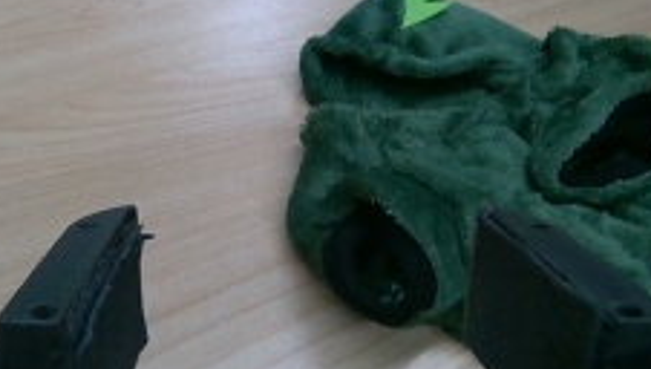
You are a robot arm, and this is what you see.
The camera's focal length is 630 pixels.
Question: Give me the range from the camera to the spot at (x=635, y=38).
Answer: 27.4 centimeters.

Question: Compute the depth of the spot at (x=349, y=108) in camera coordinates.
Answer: 24.1 centimeters.

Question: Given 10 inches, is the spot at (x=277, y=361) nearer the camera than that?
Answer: Yes.

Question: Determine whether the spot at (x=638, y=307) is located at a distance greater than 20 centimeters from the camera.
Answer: No.

